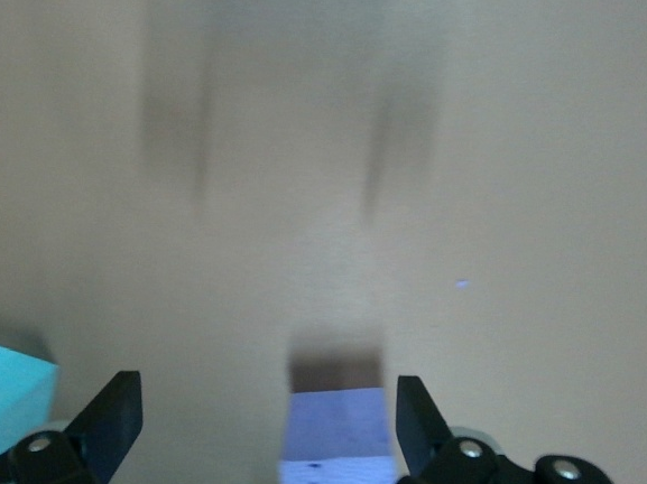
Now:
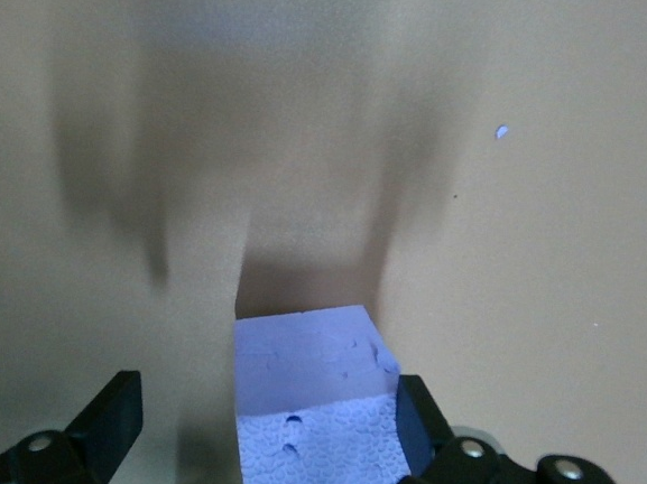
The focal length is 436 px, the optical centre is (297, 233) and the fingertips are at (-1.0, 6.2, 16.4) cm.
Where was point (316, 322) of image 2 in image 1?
[343, 398]
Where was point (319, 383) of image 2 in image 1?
[339, 443]
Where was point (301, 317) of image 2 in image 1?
[333, 394]
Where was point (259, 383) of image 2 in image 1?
[300, 440]
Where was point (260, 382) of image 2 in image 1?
[301, 439]
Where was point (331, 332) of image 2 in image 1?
[352, 407]
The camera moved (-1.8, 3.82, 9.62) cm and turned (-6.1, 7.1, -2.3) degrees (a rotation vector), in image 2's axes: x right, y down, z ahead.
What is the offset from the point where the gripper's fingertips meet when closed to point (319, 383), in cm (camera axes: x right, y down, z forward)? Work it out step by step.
Same point in image 1: (339, 443)
Lens distortion: small
Without the rotation = (339, 443) rotated by (6.1, -7.1, 2.3) degrees = (277, 388)
Disparity in x = 277 − 319 = -42 px
Pixels from centre = 277 − 297 = -20 px
Depth = (focal length × move right − pixels from centre × move ahead) ÷ disparity = (436 × (-1.8) − (-20) × 9.62) ÷ (-42) = (-784.8 − (-192.4)) ÷ (-42) = -592.4 ÷ (-42) = 14.1 cm
Right of the camera = (x − centre x) × depth ÷ focal length = (319 − 297) × 14.1 ÷ 436 = 0.7 cm
Down from the camera = (y − centre y) × depth ÷ focal length = (383 − 233) × 14.1 ÷ 436 = 4.9 cm
From the fingertips = (right, down, depth) − fingertips = (0.7, 4.9, 14.1) − (-1.0, 6.2, 16.4) = (1.7, -1.3, -2.3) cm
Between the fingers? maybe
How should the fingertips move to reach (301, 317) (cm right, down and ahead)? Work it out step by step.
Same point in image 1: (333, 394)
Lens distortion: small
Without the rotation = (333, 394) rotated by (6.1, -7.1, 2.3) degrees = (273, 343)
Disparity in x = 273 − 301 = -28 px
Pixels from centre = 273 − 297 = -24 px
Depth = (focal length × move right − pixels from centre × move ahead) ÷ disparity = (436 × (-1.8) − (-24) × 9.62) ÷ (-28) = (-784.8 − (-230.88)) ÷ (-28) = -553.92 ÷ (-28) = 19.8 cm
Right of the camera = (x − centre x) × depth ÷ focal length = (301 − 297) × 19.8 ÷ 436 = 0.2 cm
Down from the camera = (y − centre y) × depth ÷ focal length = (317 − 233) × 19.8 ÷ 436 = 3.8 cm
From the fingertips = (right, down, depth) − fingertips = (0.2, 3.8, 19.8) − (-1.0, 6.2, 16.4) = (1.2, -2.4, 3.4) cm
Between the fingers? no
